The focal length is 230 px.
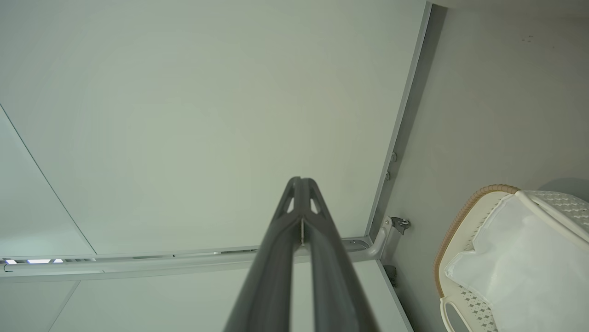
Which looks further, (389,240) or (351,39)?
(389,240)

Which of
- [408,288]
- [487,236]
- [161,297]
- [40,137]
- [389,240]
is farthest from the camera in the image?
[389,240]

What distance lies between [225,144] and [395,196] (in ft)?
2.246

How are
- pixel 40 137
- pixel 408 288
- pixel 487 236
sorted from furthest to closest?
pixel 408 288, pixel 40 137, pixel 487 236

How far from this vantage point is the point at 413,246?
810mm

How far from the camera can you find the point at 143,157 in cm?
70.2

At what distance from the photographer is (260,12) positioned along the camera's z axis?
56.1 cm

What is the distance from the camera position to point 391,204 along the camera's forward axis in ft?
3.135

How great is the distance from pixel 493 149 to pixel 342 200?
0.523 metres

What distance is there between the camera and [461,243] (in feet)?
1.484

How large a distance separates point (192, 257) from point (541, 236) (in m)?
1.024

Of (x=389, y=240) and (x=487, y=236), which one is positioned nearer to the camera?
(x=487, y=236)

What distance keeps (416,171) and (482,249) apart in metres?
0.370

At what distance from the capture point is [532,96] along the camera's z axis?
0.412m

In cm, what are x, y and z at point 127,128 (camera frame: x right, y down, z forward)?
(-48.3, -10.8, 64.8)

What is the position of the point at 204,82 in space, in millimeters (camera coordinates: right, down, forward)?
(-244, -227, 615)

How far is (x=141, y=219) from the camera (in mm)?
830

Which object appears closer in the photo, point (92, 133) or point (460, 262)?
point (460, 262)

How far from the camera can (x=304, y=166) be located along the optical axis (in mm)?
810

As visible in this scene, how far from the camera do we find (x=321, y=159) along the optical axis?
80.4 cm

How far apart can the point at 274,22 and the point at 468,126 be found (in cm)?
56.0

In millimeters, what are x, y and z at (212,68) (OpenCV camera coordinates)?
(-216, -259, 599)

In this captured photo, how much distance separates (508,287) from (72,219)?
49.81 inches
